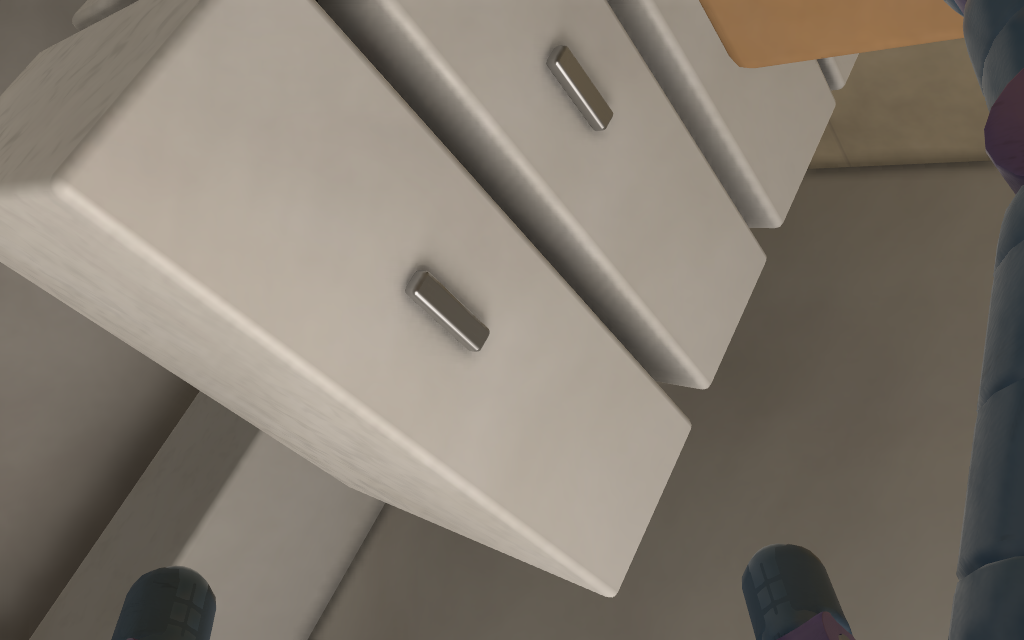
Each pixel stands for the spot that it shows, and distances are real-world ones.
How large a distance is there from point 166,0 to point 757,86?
0.657 meters

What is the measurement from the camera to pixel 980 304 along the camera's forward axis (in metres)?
1.311

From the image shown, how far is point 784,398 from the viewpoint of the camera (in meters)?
1.420

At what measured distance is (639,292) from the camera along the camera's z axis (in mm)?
862

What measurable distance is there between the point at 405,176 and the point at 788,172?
23.26 inches

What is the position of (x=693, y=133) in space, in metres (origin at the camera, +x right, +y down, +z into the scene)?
(0.211, -0.217, 0.970)

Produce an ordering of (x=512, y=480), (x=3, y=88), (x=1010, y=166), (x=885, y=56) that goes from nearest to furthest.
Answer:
(x=1010, y=166) → (x=512, y=480) → (x=885, y=56) → (x=3, y=88)

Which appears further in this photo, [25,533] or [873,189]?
[25,533]

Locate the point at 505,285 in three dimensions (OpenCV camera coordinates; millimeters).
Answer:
(-6, -30, 732)

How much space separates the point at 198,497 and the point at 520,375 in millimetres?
1118

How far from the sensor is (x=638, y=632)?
1.327 meters

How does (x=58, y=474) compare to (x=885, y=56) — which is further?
(x=58, y=474)

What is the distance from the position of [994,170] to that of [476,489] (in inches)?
46.80

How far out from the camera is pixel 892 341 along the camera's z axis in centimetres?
136.3

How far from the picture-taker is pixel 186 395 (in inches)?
84.37

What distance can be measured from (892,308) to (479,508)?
3.085 feet

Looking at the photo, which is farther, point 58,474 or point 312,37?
point 58,474

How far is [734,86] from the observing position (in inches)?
37.34

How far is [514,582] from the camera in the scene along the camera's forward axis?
1.527m

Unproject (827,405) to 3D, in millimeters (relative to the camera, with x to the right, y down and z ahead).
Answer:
(516, 140, 1365)

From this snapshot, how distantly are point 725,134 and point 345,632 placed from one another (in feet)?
4.189

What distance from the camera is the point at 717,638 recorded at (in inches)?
49.11

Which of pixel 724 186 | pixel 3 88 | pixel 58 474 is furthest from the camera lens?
pixel 58 474
